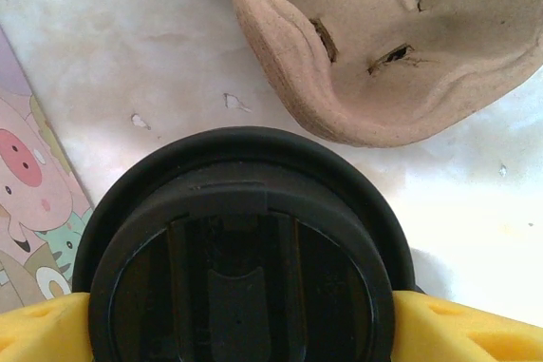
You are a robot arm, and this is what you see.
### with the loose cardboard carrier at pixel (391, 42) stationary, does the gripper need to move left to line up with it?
No

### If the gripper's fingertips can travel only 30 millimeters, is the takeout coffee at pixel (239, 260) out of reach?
No

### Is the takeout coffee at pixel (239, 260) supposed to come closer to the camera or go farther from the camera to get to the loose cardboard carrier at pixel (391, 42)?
Farther

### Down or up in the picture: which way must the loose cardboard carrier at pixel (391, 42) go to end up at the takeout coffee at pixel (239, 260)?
Down

